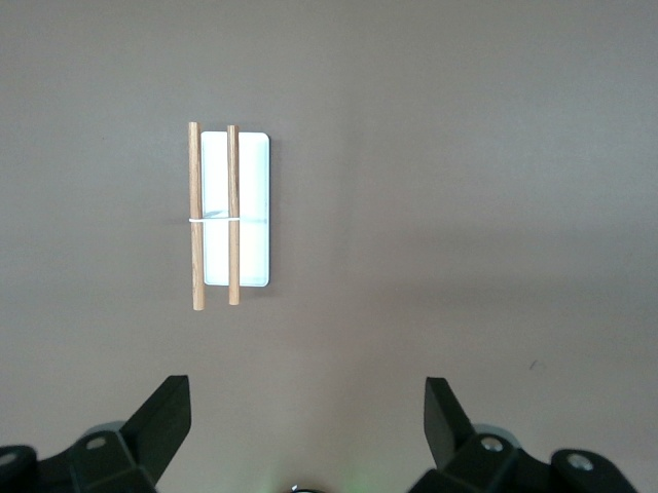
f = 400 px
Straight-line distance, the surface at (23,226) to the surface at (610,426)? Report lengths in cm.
~104.0 cm

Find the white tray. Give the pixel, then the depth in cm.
(252,205), 62.1 cm

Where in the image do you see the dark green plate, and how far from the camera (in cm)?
I can't answer that: there isn't a dark green plate in the photo.

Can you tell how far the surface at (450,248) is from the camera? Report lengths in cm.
~63.5 cm

